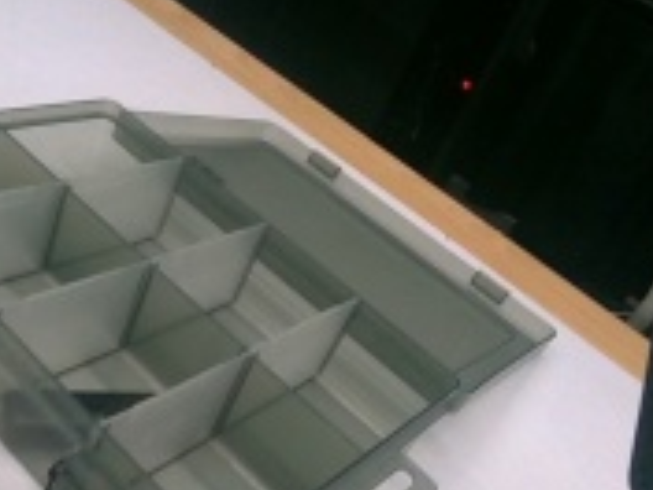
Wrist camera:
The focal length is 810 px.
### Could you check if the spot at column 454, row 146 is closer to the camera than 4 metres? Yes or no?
yes

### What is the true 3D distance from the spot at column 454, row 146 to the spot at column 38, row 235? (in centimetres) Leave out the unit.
155.8

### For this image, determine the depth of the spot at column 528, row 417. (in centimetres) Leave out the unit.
36.5

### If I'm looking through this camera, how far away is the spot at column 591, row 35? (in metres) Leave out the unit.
1.981

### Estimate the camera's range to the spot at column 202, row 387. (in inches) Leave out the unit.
9.3

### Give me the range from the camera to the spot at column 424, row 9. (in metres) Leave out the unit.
1.667

